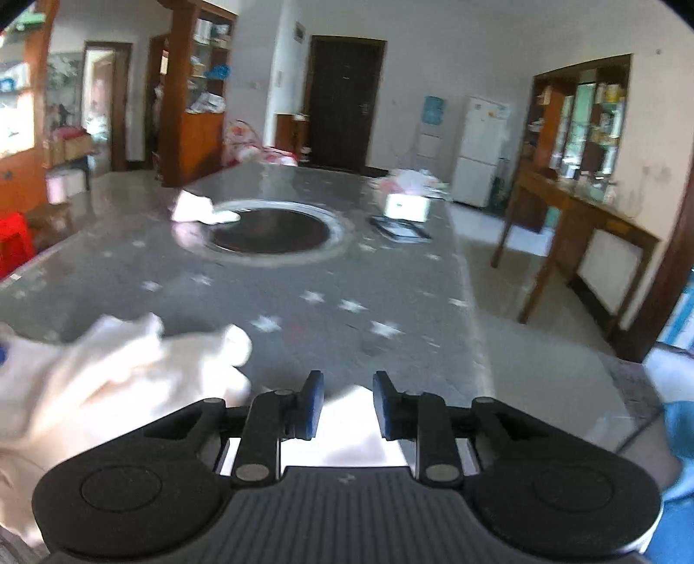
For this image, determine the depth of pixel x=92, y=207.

2.45 metres

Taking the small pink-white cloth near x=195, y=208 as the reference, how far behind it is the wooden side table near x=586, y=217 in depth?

0.76 metres

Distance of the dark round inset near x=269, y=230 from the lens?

0.54 metres

